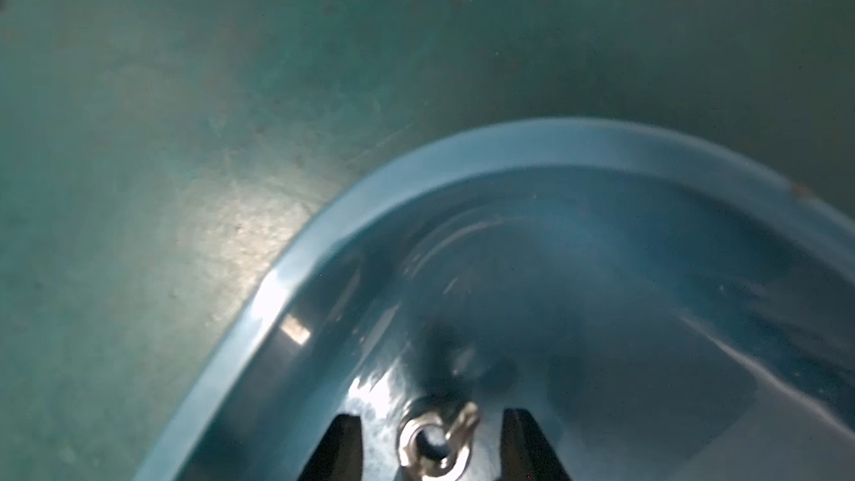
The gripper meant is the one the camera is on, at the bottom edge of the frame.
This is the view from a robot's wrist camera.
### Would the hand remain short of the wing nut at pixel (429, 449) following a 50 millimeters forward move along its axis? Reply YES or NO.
NO

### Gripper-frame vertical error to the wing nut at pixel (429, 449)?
down by 28 millimeters

